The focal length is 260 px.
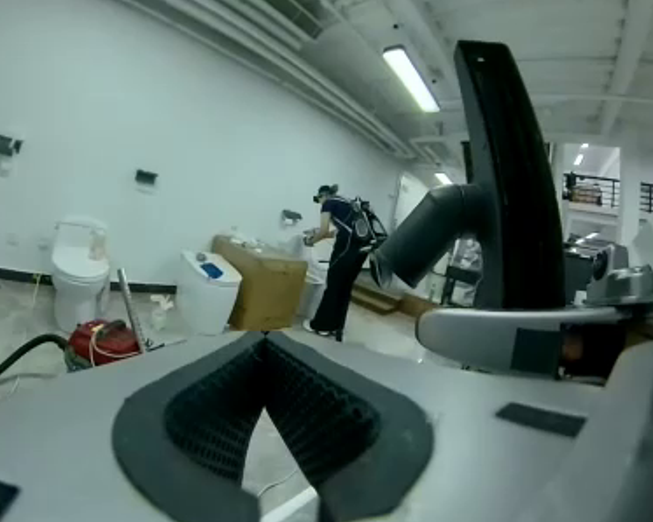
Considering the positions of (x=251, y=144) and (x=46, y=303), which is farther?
(x=251, y=144)

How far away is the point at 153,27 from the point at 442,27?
8.386ft

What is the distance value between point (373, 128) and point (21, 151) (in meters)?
4.051

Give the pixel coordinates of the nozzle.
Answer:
(508, 186)

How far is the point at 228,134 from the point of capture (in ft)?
7.252

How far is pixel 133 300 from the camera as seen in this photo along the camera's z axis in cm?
185.4

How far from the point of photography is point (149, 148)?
5.585 ft

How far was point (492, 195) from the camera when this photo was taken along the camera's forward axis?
158 millimetres

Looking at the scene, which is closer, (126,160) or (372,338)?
(126,160)

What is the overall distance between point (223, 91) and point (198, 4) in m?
0.840

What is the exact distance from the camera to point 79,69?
1.051 metres

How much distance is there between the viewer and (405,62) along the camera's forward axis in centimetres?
190.1

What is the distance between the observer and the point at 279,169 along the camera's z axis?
2.818 meters

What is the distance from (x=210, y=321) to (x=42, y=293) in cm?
131.0

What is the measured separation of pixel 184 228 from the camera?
2183mm

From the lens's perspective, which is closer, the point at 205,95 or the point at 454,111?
the point at 205,95

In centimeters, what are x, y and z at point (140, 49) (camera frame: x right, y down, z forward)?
(-143.3, -166.9, 133.2)

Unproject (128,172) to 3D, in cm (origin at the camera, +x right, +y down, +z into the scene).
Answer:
(-156.7, -66.1, 164.3)
